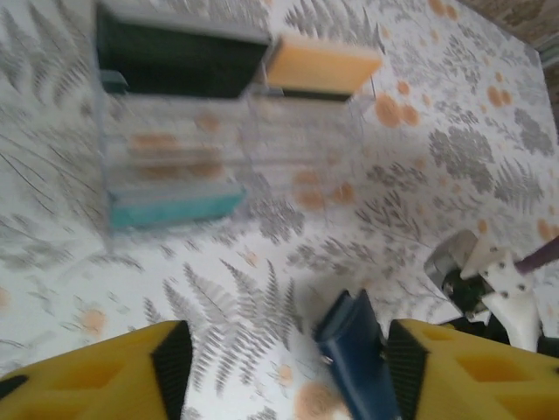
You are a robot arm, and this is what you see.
<question>Which sits in front relative to the camera, pixel (x=83, y=219) or pixel (x=407, y=400)?</question>
<answer>pixel (x=407, y=400)</answer>
<question>From the camera's viewpoint, is pixel (x=286, y=158) closer in than pixel (x=11, y=193)?</question>
<answer>Nope.</answer>
<question>What's the depth of pixel (x=338, y=208) in this frame in centimetres?</question>
<answer>35.2</answer>
